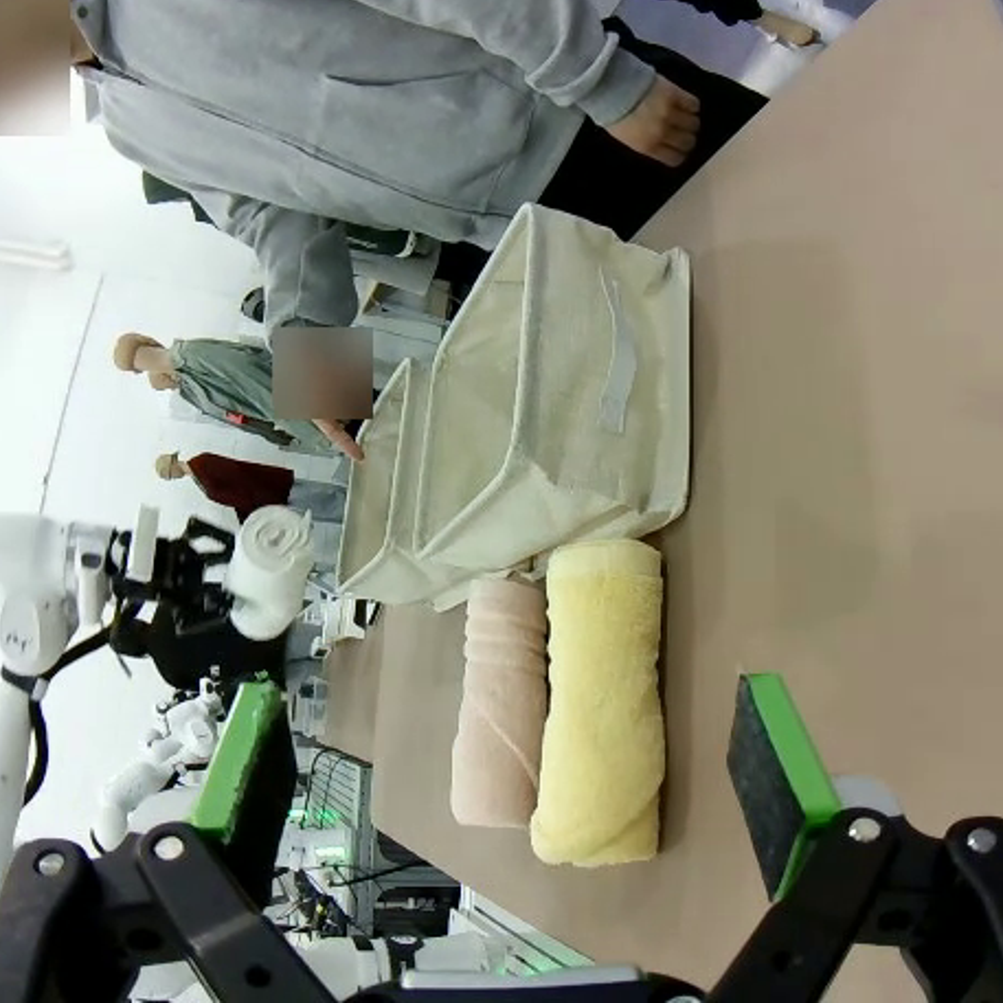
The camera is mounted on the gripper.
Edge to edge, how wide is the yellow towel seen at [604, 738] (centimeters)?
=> 7.0 cm
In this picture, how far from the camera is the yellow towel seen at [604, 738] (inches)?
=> 18.8 in
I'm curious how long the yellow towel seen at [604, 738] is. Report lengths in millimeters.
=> 210 mm
